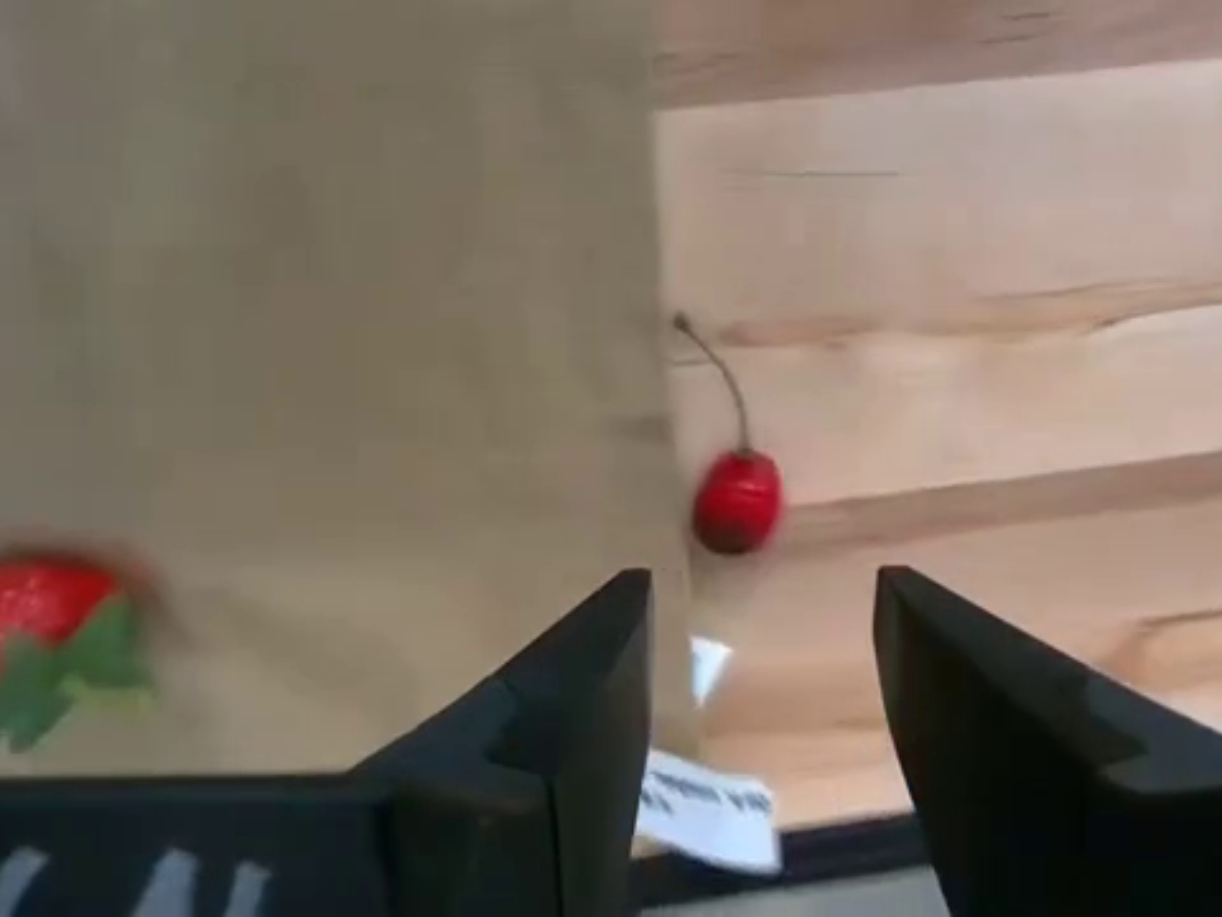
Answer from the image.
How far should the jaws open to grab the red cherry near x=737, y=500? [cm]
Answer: 1.8 cm
